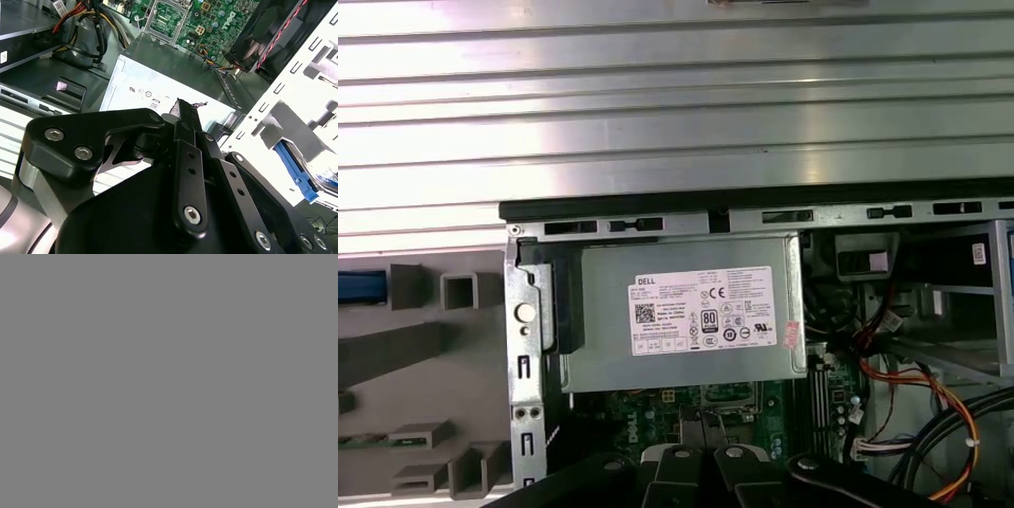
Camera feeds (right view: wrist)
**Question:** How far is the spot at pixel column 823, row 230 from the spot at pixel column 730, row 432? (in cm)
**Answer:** 21.5 cm.

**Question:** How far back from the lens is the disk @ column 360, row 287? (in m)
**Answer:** 0.306 m.

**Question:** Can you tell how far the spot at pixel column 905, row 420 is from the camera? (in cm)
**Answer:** 35.5 cm.

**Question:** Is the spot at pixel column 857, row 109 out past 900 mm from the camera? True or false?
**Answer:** False.

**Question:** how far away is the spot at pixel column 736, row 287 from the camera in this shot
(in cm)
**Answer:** 22.3 cm.

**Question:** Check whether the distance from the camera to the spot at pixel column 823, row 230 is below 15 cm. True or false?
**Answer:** False.

